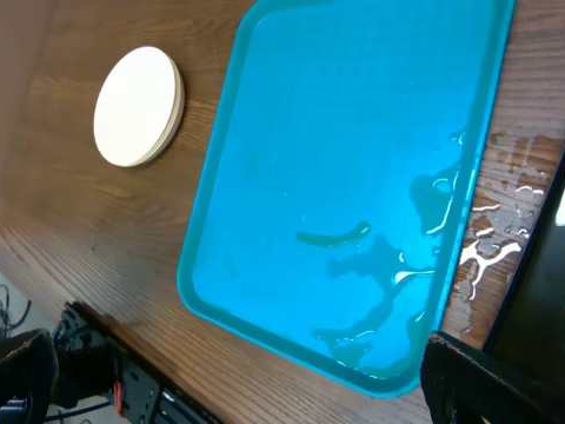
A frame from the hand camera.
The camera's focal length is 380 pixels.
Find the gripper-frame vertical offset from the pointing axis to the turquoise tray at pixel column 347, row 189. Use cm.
It's 7.3 cm down.

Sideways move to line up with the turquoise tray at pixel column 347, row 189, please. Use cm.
Looks like 11.3 cm to the right.

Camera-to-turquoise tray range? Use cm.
Depth: 39.6 cm.

